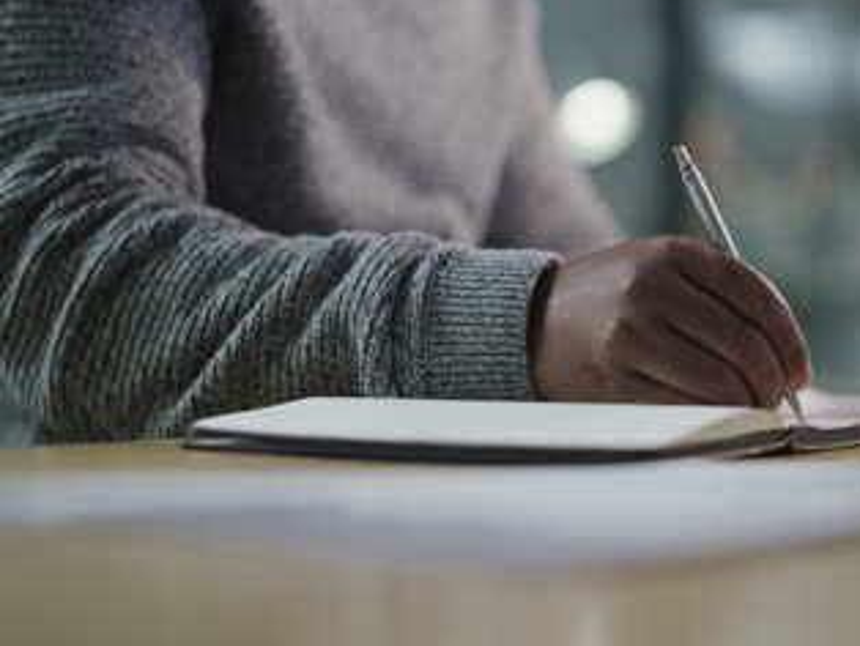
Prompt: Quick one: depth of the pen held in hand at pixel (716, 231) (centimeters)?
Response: about 95.1 centimeters

